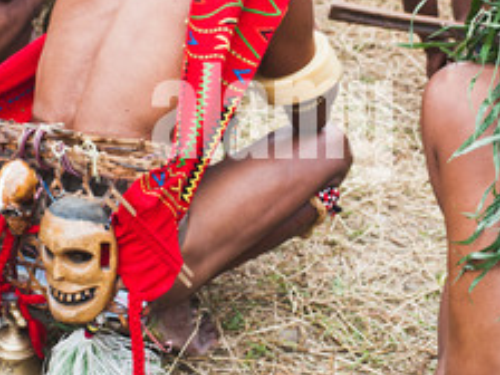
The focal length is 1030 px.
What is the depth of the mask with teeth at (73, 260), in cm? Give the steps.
Edge pixels: (66, 194), (89, 324)
Physical size ≈ 29.8 cm
Size in the image = √((89 − 66)² + (324 − 194)²) = 132 px
Distance from the camera = focal length × physical size ÷ size in the image = 1030 × 29.8 ÷ 132 = 232.5 cm
